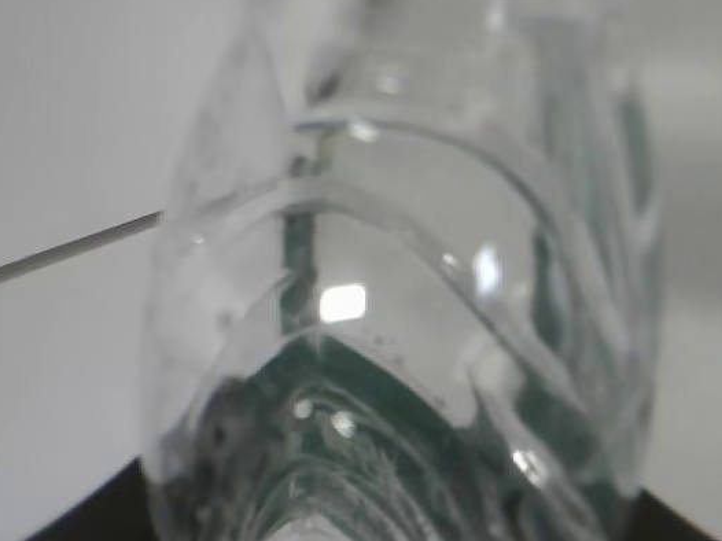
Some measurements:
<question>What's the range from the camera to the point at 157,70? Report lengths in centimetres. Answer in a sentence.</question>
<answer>The distance from the camera to the point at 157,70 is 36.2 centimetres.</answer>
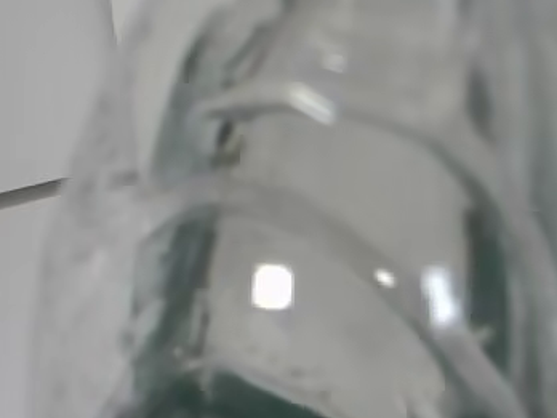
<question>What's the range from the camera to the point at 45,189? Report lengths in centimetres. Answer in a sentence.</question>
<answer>The distance from the camera to the point at 45,189 is 39.7 centimetres.</answer>
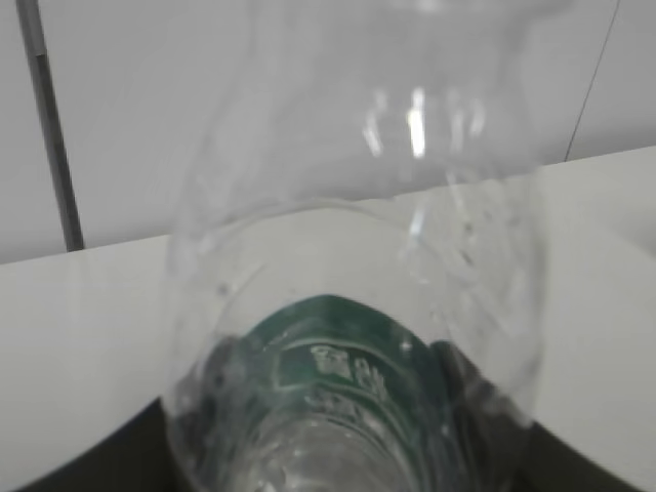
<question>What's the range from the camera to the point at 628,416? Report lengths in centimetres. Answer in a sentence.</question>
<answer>The distance from the camera to the point at 628,416 is 19.7 centimetres.</answer>
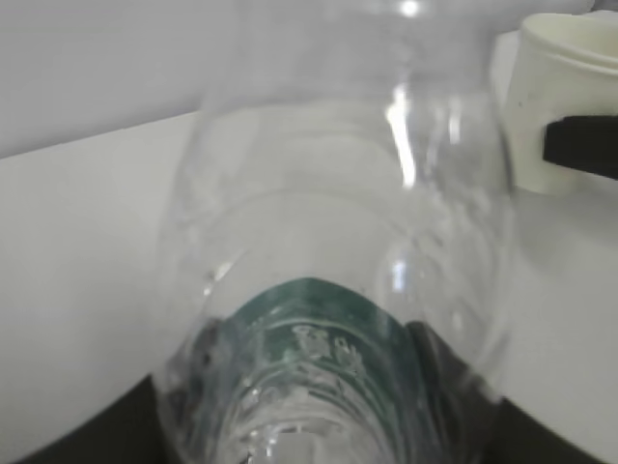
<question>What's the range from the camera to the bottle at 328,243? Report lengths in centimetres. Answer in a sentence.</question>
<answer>The distance from the camera to the bottle at 328,243 is 28.5 centimetres.</answer>
